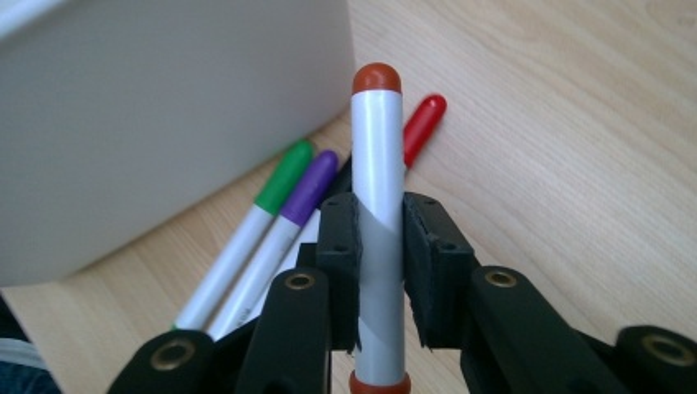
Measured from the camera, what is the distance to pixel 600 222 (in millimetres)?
192

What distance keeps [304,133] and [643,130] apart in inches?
7.55

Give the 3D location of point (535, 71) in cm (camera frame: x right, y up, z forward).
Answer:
(11.3, 7.6, 21.5)

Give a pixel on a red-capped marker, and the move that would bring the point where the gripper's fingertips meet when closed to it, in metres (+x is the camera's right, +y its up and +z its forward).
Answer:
[377, 189], offset (-0.001, 0.009, -0.013)

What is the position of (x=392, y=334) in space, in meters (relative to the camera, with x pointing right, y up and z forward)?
(0.012, -0.038, 0.098)

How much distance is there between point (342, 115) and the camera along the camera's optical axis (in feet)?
0.735

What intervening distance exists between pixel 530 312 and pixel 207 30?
0.114 m

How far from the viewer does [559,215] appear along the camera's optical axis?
0.195 metres

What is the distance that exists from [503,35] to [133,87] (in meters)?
0.210

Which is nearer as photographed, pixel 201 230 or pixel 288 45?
pixel 288 45

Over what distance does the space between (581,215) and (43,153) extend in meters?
0.242

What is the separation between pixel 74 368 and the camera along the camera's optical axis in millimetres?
210

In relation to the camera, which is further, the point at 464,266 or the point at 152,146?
the point at 152,146

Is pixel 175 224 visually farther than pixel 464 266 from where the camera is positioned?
Yes

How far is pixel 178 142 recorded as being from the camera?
15.0cm

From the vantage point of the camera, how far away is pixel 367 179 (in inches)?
3.98

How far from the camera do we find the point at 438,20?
231mm

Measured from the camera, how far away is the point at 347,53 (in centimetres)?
17.3
